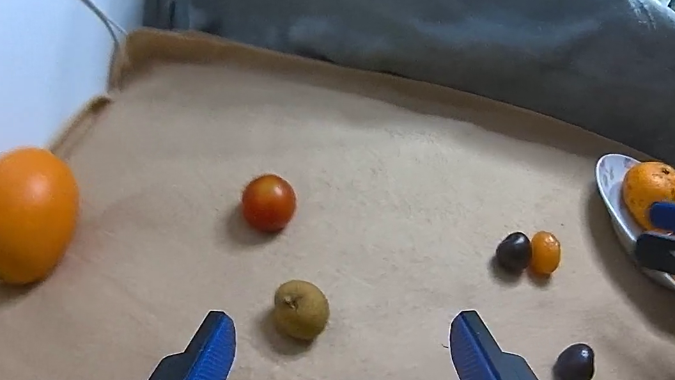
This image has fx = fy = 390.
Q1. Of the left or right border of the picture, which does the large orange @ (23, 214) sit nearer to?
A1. left

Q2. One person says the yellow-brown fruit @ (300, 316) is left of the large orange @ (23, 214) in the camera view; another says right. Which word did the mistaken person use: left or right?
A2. left

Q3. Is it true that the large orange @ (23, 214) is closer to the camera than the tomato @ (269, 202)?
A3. yes

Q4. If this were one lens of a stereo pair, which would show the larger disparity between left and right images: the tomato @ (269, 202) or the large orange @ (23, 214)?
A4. the large orange

